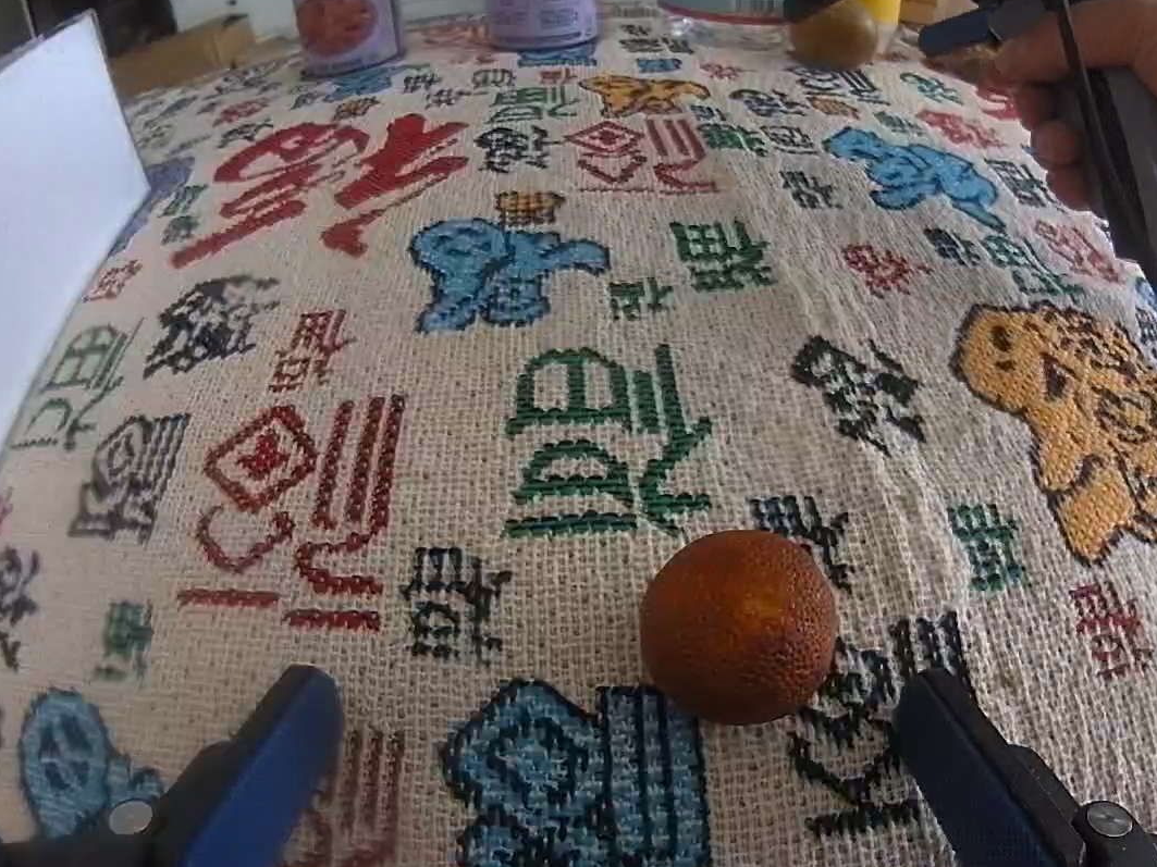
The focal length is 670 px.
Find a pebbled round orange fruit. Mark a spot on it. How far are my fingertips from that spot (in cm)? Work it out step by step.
Where the fingertips would meet: at (611, 659), depth ≈ 13.1 cm
Pebbled round orange fruit: at (739, 620), depth ≈ 9.4 cm
Forward = object depth - fingertip depth = 9.4 - 13.1 = -3.7 cm
Right of the fingertips ≈ 1.8 cm
Down from the fingertips ≈ -1.5 cm
Straight-line distance = √(forward² + right² + down²) = √((-3.7)² + 1.8² + (-1.5)²) = 4.4 cm
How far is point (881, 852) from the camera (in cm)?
9.4
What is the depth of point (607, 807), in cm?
10.1
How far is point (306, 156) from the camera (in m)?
0.243
